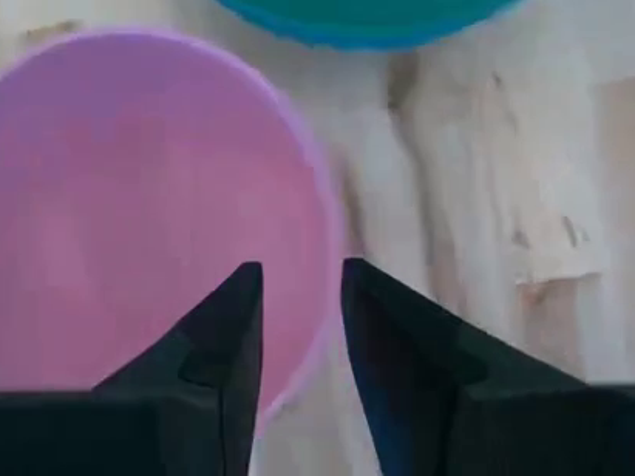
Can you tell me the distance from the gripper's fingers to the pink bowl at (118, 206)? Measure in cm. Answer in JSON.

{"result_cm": 14.4}

